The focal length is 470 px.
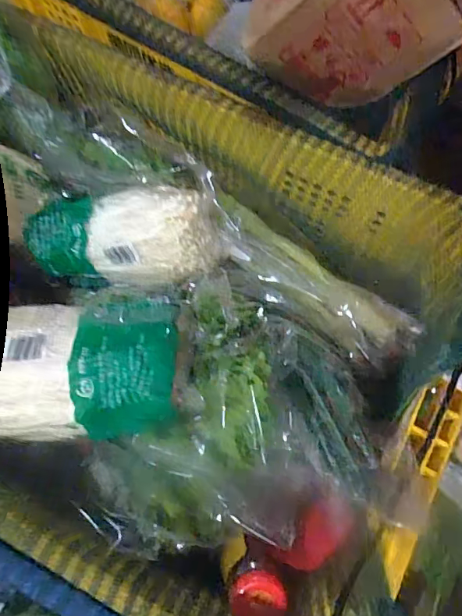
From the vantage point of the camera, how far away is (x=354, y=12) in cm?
38.5

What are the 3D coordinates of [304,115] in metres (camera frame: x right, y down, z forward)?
(0.065, -0.169, 0.409)

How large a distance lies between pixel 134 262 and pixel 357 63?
0.900 feet

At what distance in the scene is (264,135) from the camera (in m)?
0.413

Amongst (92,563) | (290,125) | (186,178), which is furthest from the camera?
(186,178)

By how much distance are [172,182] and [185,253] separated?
75 mm

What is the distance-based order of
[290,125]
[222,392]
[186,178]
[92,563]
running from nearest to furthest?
[92,563] < [222,392] < [290,125] < [186,178]

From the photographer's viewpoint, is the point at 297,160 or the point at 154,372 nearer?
the point at 154,372

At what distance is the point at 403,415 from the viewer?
344mm

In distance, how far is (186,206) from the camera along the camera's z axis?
0.427 m

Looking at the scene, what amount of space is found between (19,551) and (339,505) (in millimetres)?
226

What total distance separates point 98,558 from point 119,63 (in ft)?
1.359

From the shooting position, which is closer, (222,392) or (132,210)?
(222,392)

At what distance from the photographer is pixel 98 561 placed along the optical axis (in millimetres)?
310

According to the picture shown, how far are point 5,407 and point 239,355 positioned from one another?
17.8 centimetres

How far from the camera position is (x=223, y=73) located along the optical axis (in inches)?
16.71

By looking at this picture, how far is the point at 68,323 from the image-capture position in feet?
1.174

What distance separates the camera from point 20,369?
337 millimetres

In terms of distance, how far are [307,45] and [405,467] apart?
1.176 feet

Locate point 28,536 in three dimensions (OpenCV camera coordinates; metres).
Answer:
(-0.134, 0.151, 0.308)

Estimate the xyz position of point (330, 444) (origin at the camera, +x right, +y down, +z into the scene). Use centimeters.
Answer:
(6.9, 9.4, 32.1)

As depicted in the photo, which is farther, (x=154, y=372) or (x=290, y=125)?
(x=290, y=125)

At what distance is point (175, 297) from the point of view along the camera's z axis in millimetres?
422
